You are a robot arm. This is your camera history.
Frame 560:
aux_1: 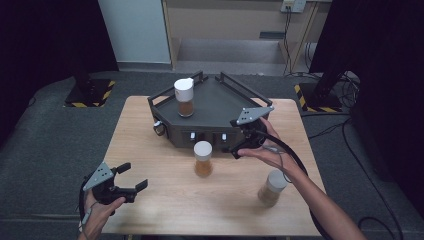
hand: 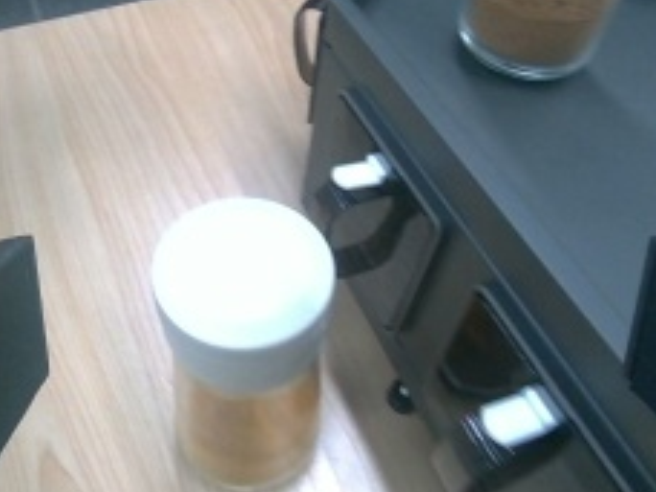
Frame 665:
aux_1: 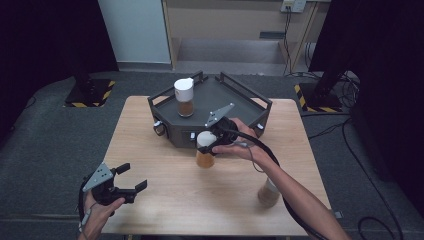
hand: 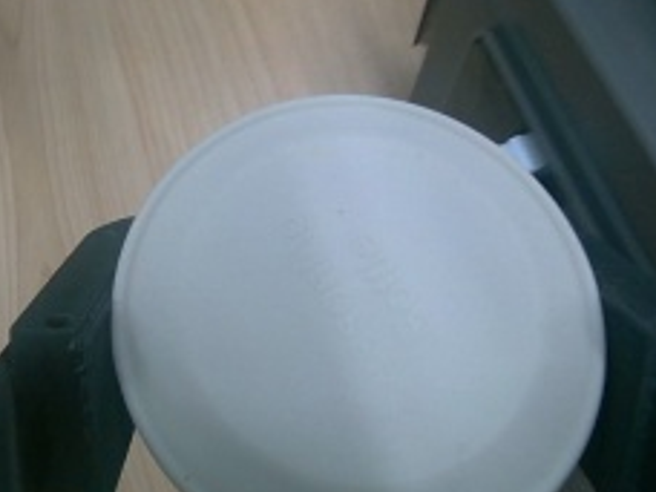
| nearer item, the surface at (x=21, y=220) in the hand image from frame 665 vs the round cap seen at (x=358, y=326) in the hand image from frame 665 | The round cap seen at (x=358, y=326) in the hand image from frame 665 |
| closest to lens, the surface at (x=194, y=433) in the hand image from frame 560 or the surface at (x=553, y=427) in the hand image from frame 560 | The surface at (x=553, y=427) in the hand image from frame 560 |
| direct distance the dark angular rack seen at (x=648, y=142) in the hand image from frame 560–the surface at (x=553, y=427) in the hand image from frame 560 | 16.3 cm |
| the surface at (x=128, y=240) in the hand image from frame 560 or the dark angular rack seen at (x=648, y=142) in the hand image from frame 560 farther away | The surface at (x=128, y=240) in the hand image from frame 560 |
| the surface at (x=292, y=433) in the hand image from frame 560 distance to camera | 29.8 cm |
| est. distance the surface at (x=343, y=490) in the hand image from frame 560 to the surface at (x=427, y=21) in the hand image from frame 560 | 25.1 cm |
